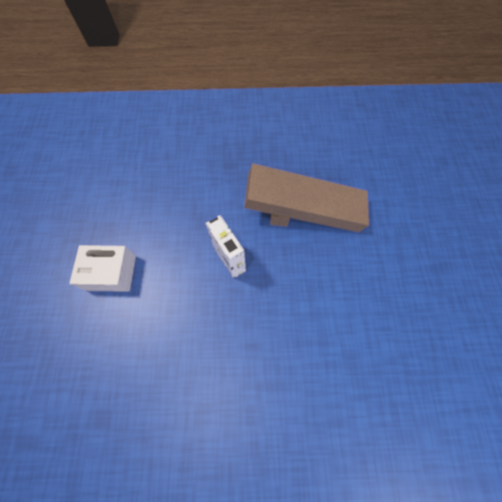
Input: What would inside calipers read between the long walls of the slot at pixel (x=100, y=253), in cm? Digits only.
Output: 1.2
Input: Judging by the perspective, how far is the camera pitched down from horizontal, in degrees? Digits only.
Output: 69
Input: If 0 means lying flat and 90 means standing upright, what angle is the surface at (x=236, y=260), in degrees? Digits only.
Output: 89
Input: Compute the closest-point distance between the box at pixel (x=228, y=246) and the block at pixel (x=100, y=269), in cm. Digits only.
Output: 13.2
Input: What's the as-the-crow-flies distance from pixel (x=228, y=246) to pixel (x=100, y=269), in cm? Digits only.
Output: 20.1
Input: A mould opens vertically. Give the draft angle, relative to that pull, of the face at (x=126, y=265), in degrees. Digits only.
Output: 0
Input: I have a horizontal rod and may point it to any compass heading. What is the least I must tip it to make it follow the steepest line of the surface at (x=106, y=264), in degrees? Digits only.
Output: 0
